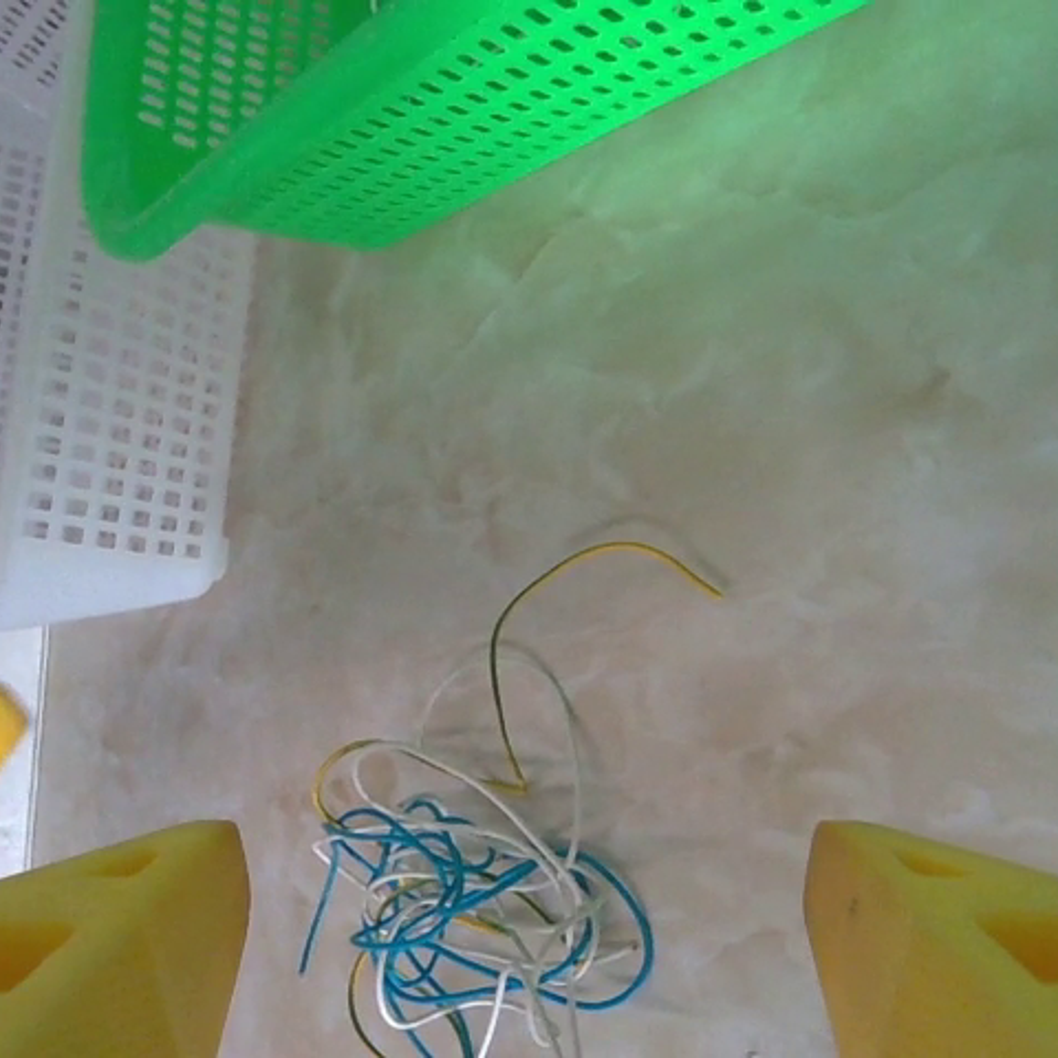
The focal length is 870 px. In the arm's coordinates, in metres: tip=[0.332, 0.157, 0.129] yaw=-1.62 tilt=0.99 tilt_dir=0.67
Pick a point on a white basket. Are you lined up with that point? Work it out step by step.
White basket: at (49, 474)
Spot straight below the gripper: (938, 804)
Gap right in the picture ≈ -0.263 m
Gap up in the picture ≈ 0.107 m
Picture right, in the arm's axes = (cos(yaw), sin(yaw)) = (cos(-1.62), sin(-1.62)) = (-0.049, -0.999)
Picture up, in the arm's axes = (-sin(yaw), cos(yaw)) = (0.999, -0.049)
Move = gap right · picture right + gap up · picture up = -0.263 · (-0.049, -0.999) + 0.107 · (0.999, -0.049) = (0.120, 0.257) m
Target = tip + move = (0.332, 0.157) + (0.120, 0.257) = (0.452, 0.414) m
Length of the move = √(0.120² + 0.257²) = 0.284 m
Lined up (within 0.02 m)? 0.284 ≥ 0.02, so no
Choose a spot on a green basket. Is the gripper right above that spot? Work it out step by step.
Green basket: at (261, 148)
Spot straight below the gripper: (938, 804)
Gap right in the picture ≈ -0.106 m
Gap up in the picture ≈ 0.154 m
Picture right, in the arm's axes = (cos(yaw), sin(yaw)) = (cos(-1.62), sin(-1.62)) = (-0.049, -0.999)
Picture up, in the arm's axes = (-sin(yaw), cos(yaw)) = (0.999, -0.049)
Move = gap right · picture right + gap up · picture up = -0.106 · (-0.049, -0.999) + 0.154 · (0.999, -0.049) = (0.159, 0.098) m
Target = tip + move = (0.332, 0.157) + (0.159, 0.098) = (0.491, 0.255) m
Length of the move = √(0.159² + 0.098²) = 0.187 m
Lined up (within 0.02 m)? 0.187 ≥ 0.02, so no
